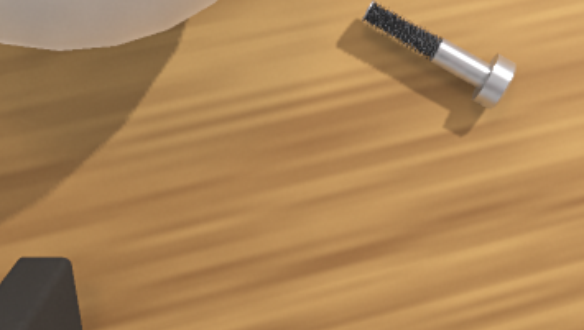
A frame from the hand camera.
How far away from the viewer does the bolt near (448, 56) sit?
A: 12.9 in
B: 6.0 in
C: 18.8 in
D: 8.8 in
B
Depth of point (412, 77) from the viewer?
A: 6.3 in
B: 9.3 in
C: 4.3 in
A
How far is point (56, 91) from me, looking through this camera?
A: 6.3 in
B: 12.0 in
A
What is the direct line distance between the bolt near (448, 56) and point (538, 7)?
A: 2.4 in
B: 0.9 in
C: 1.5 in
B
distance from camera to point (489, 276)?
A: 3.7 in
B: 1.2 in
C: 6.3 in
D: 2.1 in
C
Please report the distance between the lens and point (280, 306).
A: 1.4 in
B: 3.0 in
C: 13.5 in
D: 6.3 in
D
Work out how far point (185, 53) is from the camera's viewpoint.
A: 3.4 in
B: 1.8 in
C: 6.3 in
D: 11.9 in
C
